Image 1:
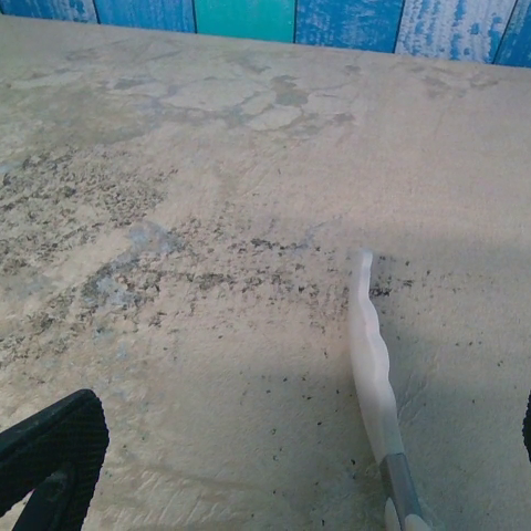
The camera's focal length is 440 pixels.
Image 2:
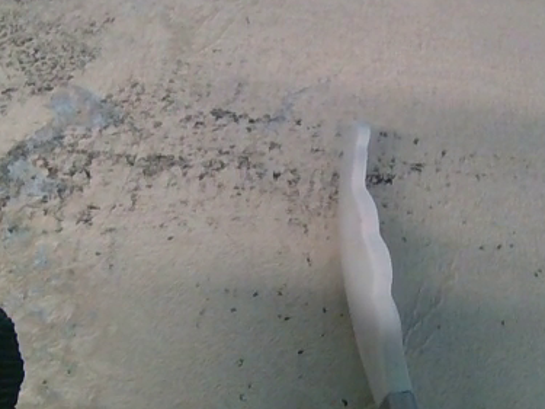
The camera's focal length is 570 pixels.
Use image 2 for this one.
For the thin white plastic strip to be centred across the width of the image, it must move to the left.
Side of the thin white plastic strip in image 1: right.
